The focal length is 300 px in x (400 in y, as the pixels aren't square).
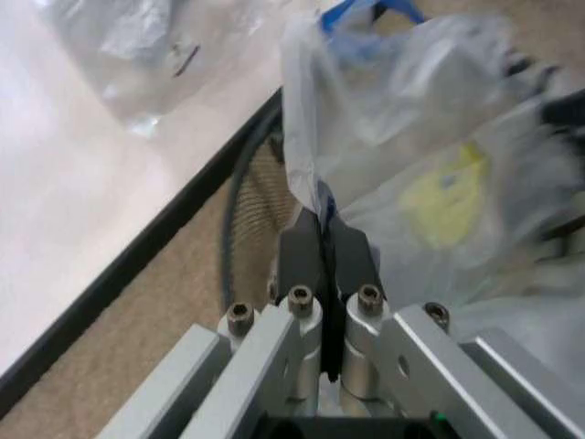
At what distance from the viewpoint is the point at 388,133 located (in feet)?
0.603

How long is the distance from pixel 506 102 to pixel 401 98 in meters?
0.065

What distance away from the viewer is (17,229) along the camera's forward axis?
0.355m

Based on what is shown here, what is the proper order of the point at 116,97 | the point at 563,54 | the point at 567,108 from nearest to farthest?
1. the point at 567,108
2. the point at 116,97
3. the point at 563,54

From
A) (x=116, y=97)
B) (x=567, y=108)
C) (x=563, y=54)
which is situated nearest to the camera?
(x=567, y=108)

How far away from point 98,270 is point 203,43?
315 millimetres

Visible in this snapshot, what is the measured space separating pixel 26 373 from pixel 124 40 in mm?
427

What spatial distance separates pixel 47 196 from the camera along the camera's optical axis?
0.360 metres

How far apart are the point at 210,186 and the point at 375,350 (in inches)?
18.97

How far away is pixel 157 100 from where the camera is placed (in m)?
0.326

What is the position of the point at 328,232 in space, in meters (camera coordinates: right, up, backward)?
(0.015, -0.003, -0.121)

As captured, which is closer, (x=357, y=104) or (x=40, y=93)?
(x=357, y=104)

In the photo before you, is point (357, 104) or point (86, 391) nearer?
point (357, 104)

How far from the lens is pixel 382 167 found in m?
0.184

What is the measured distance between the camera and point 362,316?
8.8cm

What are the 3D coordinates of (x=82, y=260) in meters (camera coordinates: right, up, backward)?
(-0.306, -0.042, -0.432)

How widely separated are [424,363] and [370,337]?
0.019m

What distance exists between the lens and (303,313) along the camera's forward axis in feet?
0.289

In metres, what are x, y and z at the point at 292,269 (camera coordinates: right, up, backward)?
(0.001, -0.012, -0.103)

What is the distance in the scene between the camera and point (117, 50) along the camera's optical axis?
28.0cm

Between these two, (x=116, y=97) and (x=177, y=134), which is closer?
(x=116, y=97)

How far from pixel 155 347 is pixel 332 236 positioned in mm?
427

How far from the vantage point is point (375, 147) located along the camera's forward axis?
18.3cm
